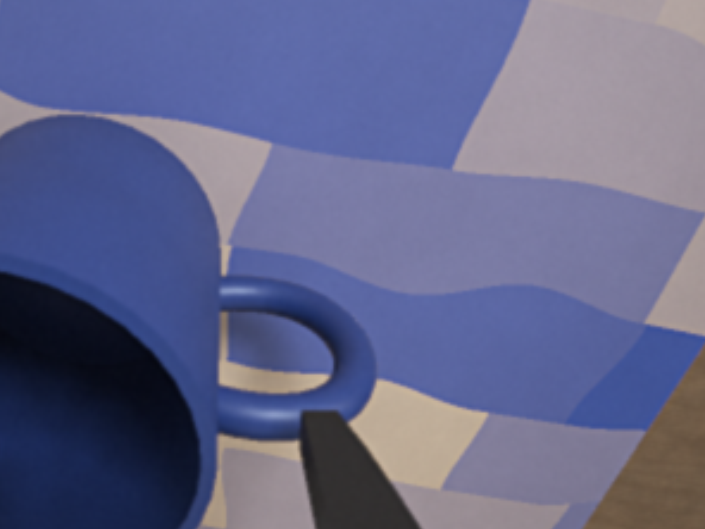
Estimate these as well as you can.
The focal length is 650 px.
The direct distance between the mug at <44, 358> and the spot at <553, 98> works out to 16 cm.
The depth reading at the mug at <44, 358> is 19 cm.
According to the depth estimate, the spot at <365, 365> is 14 cm from the camera.
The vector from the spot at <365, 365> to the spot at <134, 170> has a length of 7 cm.
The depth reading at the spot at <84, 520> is 14 cm.
